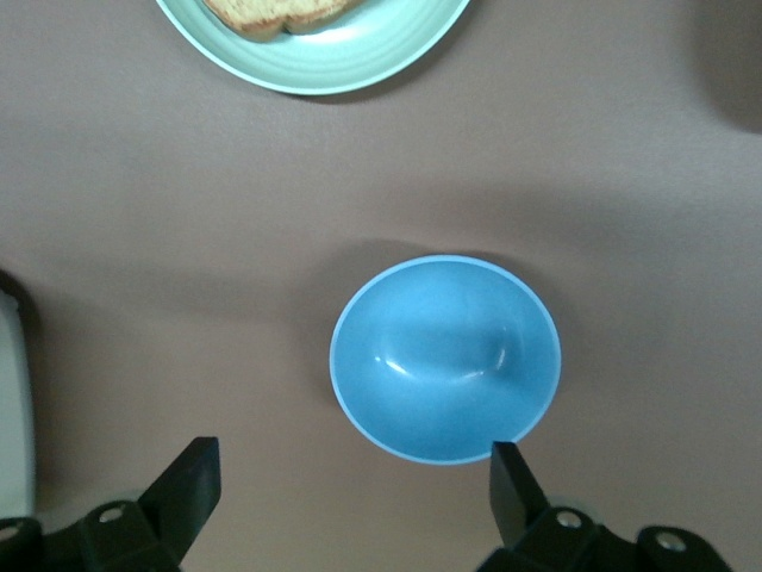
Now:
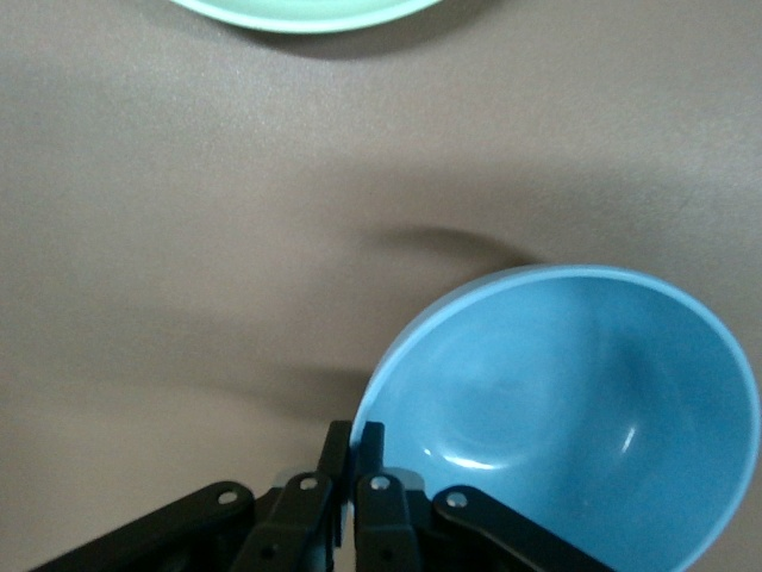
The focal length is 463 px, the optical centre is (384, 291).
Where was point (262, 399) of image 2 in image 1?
[298, 320]
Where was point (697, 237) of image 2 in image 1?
[565, 202]
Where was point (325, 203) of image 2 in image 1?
[335, 190]
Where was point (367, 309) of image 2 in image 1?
[363, 256]
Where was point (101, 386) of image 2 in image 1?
[194, 316]
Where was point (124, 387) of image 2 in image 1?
[209, 316]
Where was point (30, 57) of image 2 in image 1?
[159, 112]
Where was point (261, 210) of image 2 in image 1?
[296, 196]
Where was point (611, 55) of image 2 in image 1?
[500, 94]
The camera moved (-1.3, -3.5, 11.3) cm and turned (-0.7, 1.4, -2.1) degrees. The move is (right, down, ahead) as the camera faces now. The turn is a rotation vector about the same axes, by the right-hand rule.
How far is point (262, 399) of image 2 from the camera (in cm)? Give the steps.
In image 1: (298, 320)
Lens distortion: small
Corrected for the turn = (298, 320) rotated by (0.7, -1.4, 2.1) degrees = (285, 311)
Parallax in y = 311 - 399 = -88 px
Pixels from centre = 311 - 291 = 20 px
Depth = (focal length × move down - pixels from centre × move ahead) / parallax = (463 × (-3.5) - 20 × 11.3) / (-88) = (-1620.5 - 226) / (-88) = -1846.5 / (-88) = 21.0 cm
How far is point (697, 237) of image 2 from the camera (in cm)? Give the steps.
In image 1: (565, 202)
Lens distortion: small
Corrected for the turn = (565, 202) rotated by (0.7, -1.4, 2.1) degrees = (556, 203)
Parallax in x = 556 - 697 = -141 px
Pixels from centre = 556 - 384 = 172 px
Depth = (focal length × move right - pixels from centre × move ahead) / parallax = (463 × (-1.3) - 172 × 11.3) / (-141) = (-601.9 - 1943.6) / (-141) = -2545.5 / (-141) = 18.1 cm
